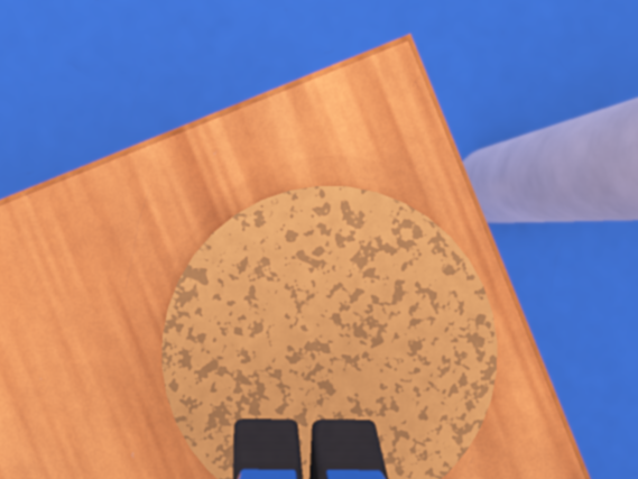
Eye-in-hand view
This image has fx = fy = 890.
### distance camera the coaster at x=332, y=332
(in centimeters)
25.1 cm.

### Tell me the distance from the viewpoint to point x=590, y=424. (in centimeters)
109.8 cm.

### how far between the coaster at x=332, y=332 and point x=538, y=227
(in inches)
34.6 in.

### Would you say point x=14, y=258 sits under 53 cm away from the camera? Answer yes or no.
Yes.

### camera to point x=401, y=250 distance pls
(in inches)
10.0 in.

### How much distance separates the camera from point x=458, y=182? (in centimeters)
25.8 cm.

